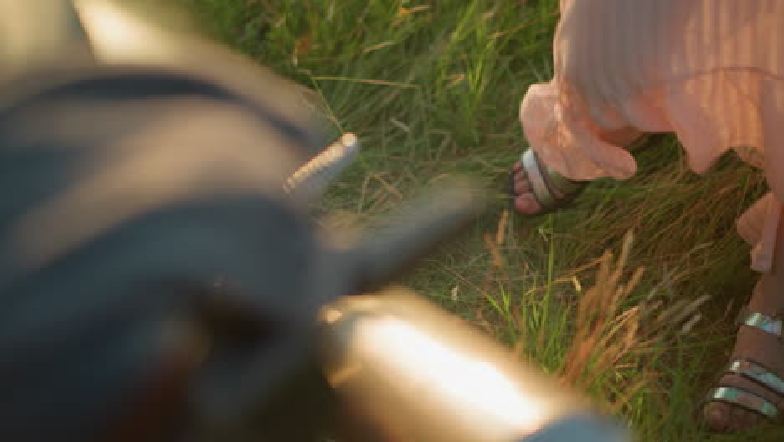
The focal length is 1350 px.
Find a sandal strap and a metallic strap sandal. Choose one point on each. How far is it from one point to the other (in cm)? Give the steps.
Sandal strap: at (744, 400), depth ≈ 164.2 cm
Metallic strap sandal: at (546, 183), depth ≈ 188.5 cm
Offset in the image plane ≈ 34.5 cm
Depth offset = 188.5 - 164.2 = 24.3 cm
Straight-line distance = √(offset in the image plane² + depth offset²) = √(34.5² + 24.3²) = 42.2 cm
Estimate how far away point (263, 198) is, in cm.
95.9
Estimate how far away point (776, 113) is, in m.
1.499
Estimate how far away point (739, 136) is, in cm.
157.8
